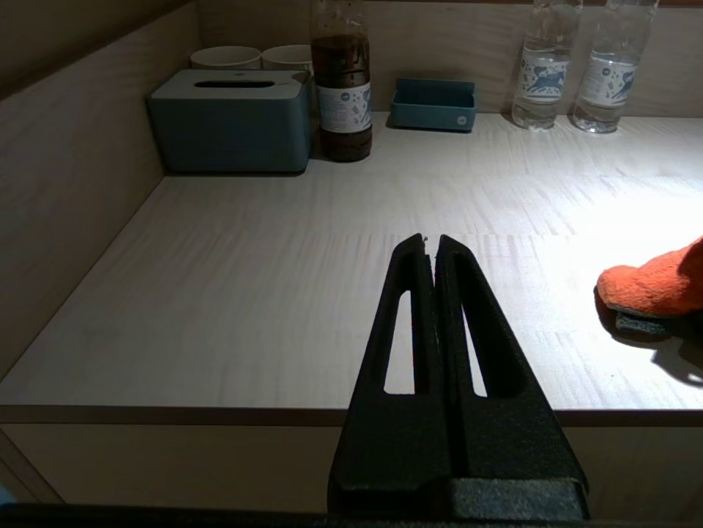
Give an estimate of the distance between pixel (x=283, y=163) and pixel (x=505, y=256). (in cm) Leave out the unit. -> 27.4
Give an estimate of the distance between the pale wooden tabletop at (x=247, y=293) and pixel (x=668, y=121). (in cm) Leave out the unit. -> 67.7
Give an estimate of the distance between the orange fluffy cloth at (x=695, y=276) and pixel (x=657, y=319). (in cm) Leave out the unit. -> 5.6
Give an estimate of the distance between pixel (x=701, y=324) and pixel (x=24, y=48). (in cm) Leave out the unit. -> 55.0
Which is closer: the pale wooden tabletop at (x=247, y=293), the orange fluffy cloth at (x=695, y=276)? -> orange fluffy cloth
Which object has the greater depth, pixel (x=701, y=324) or pixel (x=505, y=256)? -> pixel (x=505, y=256)
